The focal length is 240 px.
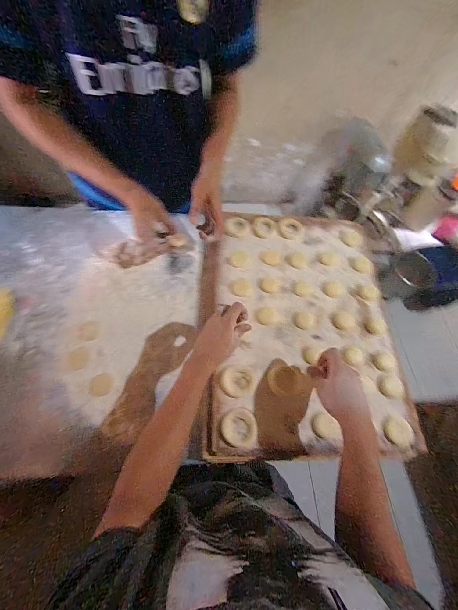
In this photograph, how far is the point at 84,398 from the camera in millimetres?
491

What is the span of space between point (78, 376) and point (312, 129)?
1.961m

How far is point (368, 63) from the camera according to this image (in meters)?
1.432

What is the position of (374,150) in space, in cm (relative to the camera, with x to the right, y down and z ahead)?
(78.1, -82.5, 129.1)

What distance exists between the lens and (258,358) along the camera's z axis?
51.9cm

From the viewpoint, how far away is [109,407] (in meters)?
0.492

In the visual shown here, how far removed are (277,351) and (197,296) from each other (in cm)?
23.4

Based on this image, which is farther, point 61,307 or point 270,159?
point 270,159

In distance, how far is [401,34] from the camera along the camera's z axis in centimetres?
127.5

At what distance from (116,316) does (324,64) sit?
6.217 feet

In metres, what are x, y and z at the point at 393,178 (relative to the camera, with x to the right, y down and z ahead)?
(1.089, -0.842, 1.599)

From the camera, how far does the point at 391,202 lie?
5.617ft

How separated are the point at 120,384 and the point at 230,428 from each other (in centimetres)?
24.8

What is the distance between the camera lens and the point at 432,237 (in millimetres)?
1689

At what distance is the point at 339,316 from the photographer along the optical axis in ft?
1.885

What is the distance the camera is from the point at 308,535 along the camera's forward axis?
0.969ft

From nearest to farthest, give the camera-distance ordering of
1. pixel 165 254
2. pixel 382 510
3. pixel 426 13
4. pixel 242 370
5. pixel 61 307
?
pixel 382 510 → pixel 242 370 → pixel 61 307 → pixel 165 254 → pixel 426 13

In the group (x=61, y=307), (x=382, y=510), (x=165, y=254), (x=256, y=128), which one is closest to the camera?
(x=382, y=510)

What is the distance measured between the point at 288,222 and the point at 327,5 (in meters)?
1.538

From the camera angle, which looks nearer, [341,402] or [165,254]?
[341,402]

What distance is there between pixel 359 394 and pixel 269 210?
6.186 feet

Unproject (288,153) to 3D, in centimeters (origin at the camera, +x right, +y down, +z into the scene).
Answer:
(41.7, -107.3, 170.5)

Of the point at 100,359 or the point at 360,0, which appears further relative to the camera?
the point at 360,0
